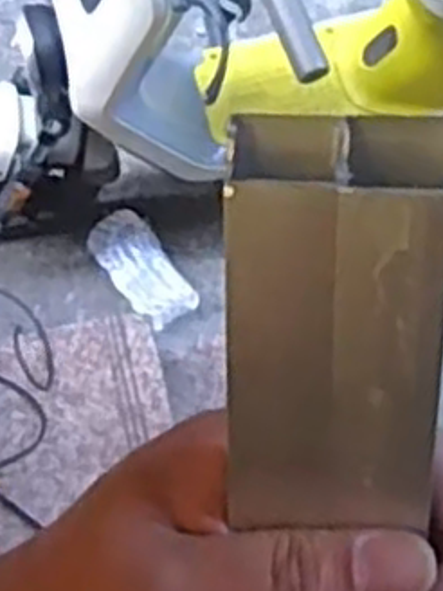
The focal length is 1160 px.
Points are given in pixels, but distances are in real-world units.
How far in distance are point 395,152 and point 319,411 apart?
6.5cm

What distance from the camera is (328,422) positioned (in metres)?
0.28

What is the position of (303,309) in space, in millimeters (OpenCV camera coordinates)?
(18, 3, 265)

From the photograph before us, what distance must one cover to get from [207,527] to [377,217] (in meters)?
0.10

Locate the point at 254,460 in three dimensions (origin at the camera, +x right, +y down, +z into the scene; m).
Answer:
(0.008, 0.041, 0.288)

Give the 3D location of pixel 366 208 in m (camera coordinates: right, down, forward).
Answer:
(0.031, -0.019, 0.251)

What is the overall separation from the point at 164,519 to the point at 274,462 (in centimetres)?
3.5

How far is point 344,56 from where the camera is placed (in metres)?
1.99

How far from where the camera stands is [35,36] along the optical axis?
5.319ft

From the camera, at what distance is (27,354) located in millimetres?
1701

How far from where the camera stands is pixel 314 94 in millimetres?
1936

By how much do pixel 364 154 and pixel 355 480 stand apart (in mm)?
81

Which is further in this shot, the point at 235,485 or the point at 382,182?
the point at 235,485

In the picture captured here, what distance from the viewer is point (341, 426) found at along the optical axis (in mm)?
279

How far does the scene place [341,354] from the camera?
270 mm

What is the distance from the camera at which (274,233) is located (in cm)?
25.4

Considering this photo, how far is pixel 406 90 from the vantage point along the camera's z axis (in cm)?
189.6

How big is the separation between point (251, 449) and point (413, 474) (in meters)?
0.04

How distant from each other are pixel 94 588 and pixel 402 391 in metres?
0.09
